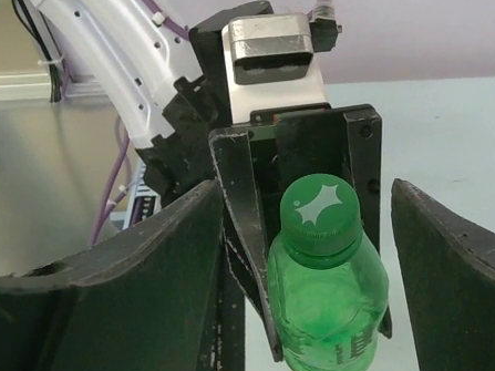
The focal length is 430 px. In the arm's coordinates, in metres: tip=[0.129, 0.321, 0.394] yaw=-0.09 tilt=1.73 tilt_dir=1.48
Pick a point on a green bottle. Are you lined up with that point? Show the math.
Green bottle: at (329, 285)
Where the gripper would land if lowered straight down: (304, 210)
Gap right in the image ~ 0.011 m
Gap up in the image ~ -0.008 m
Image right, in the arm's axes = (cos(yaw), sin(yaw)) = (cos(-0.09), sin(-0.09)) = (0.996, -0.090)
Image up, in the arm's axes = (-sin(yaw), cos(yaw)) = (0.090, 0.996)
Move = gap right * image right + gap up * image up = 0.011 * (0.996, -0.090) + (-0.008) * (0.090, 0.996) = (0.010, -0.009) m
Target = tip + move = (0.129, 0.321) + (0.010, -0.009) = (0.139, 0.312) m
Length of the move = sqrt(0.010**2 + (-0.009)**2) = 0.013 m
Lined up (within 0.02 m)? 0.013 < 0.02, so yes
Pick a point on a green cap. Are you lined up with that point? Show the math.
Green cap: at (321, 224)
Where the gripper would land if lowered straight down: (304, 210)
Gap right in the image ~ 0.006 m
Gap up in the image ~ -0.006 m
Image right, in the arm's axes = (cos(yaw), sin(yaw)) = (cos(-0.09), sin(-0.09)) = (0.996, -0.090)
Image up, in the arm's axes = (-sin(yaw), cos(yaw)) = (0.090, 0.996)
Move = gap right * image right + gap up * image up = 0.006 * (0.996, -0.090) + (-0.006) * (0.090, 0.996) = (0.005, -0.007) m
Target = tip + move = (0.129, 0.321) + (0.005, -0.007) = (0.134, 0.314) m
Length of the move = sqrt(0.005**2 + (-0.007)**2) = 0.009 m
Lined up (within 0.02 m)? 0.009 < 0.02, so yes
